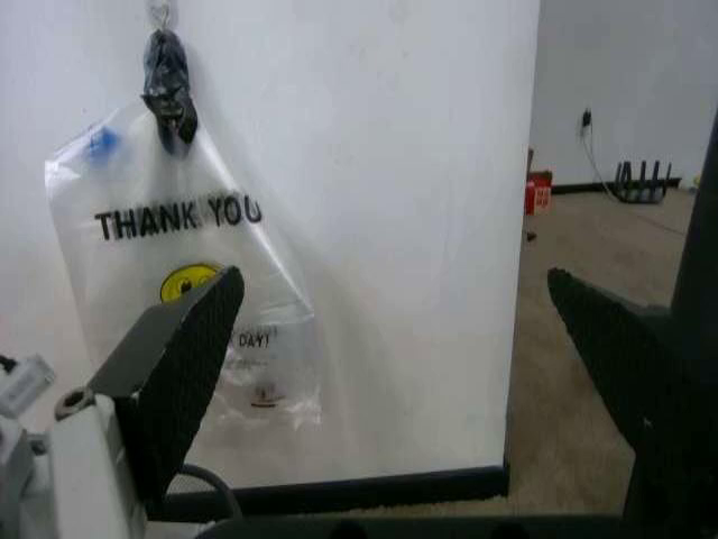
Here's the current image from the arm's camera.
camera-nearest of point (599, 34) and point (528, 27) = Point (528, 27)
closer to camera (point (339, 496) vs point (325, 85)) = Point (325, 85)
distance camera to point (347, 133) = 20.5 inches
